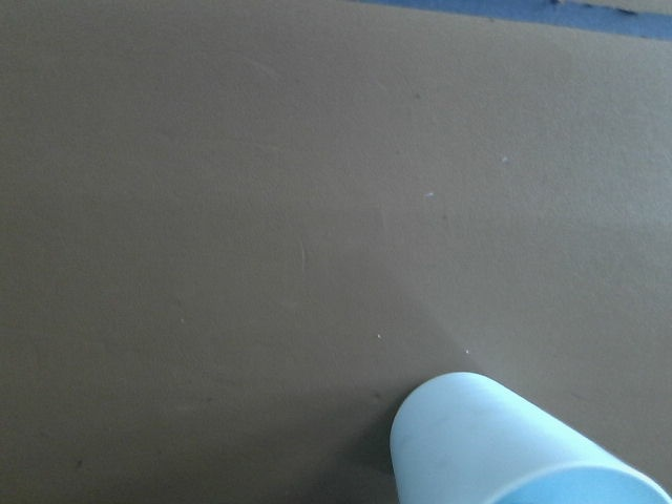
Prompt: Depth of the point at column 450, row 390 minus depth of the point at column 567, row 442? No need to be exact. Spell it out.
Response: fifty millimetres

